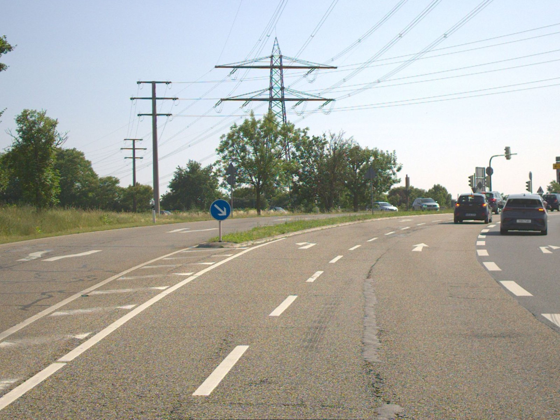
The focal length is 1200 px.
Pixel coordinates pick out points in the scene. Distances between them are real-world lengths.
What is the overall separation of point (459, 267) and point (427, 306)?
936 cm

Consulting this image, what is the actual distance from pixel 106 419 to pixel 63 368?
96.6 inches

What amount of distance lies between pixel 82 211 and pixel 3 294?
3679 cm

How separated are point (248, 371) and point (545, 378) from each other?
253 cm

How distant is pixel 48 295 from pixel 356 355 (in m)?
7.40

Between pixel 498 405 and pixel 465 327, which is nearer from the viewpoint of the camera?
pixel 498 405

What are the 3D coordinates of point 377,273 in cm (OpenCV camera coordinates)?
(188, 122, 2319)

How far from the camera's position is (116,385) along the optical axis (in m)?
9.52

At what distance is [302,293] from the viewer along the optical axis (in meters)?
18.3

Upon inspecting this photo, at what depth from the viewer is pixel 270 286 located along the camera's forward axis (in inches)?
780

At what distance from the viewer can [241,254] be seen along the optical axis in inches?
1141

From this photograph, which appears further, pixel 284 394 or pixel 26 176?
pixel 26 176

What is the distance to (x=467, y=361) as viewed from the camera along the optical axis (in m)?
11.1

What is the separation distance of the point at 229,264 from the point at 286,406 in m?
17.0

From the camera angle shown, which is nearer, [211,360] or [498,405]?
[498,405]

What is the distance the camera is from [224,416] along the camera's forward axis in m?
8.18

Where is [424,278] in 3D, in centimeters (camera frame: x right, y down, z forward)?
(267, 125, 2216)

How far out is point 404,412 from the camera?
27.5ft

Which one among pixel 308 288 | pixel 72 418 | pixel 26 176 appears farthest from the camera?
pixel 26 176

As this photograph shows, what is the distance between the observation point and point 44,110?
170ft

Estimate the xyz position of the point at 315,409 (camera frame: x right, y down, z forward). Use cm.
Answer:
(26, 142, 858)

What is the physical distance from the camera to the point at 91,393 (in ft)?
30.1

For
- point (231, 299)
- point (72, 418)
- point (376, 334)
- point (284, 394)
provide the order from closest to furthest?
point (72, 418) → point (284, 394) → point (376, 334) → point (231, 299)
